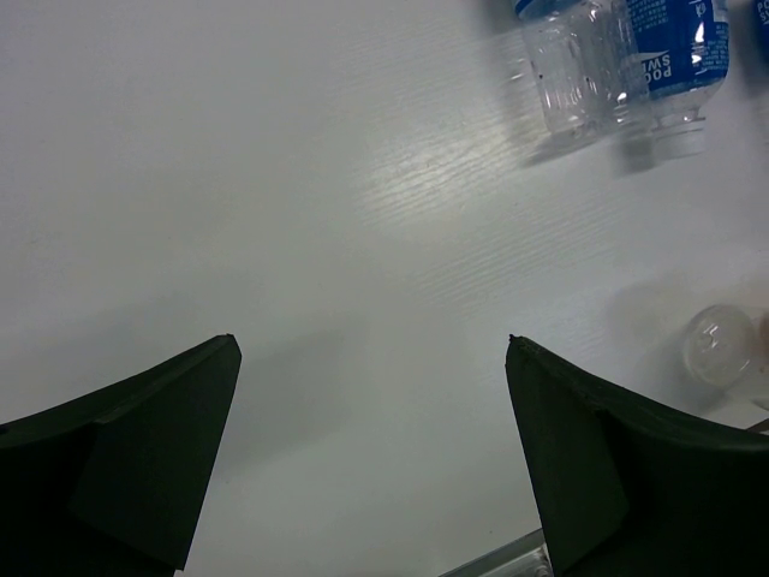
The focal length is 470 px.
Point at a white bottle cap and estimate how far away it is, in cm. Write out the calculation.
Pixel: (677, 141)
Opposite edges: (677, 126), (683, 156)
Size in pixels = √((683 - 677)² + (156 - 126)²) = 31 px
Physical size ≈ 2.1 cm
Distance from the camera = focal length × physical size / size in pixels = 470 × 2.1 / 31 = 31.8 cm
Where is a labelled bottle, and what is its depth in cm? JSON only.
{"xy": [681, 35], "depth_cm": 28.7}
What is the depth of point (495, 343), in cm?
35.3
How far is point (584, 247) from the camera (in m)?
0.355
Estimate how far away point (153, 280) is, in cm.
31.3
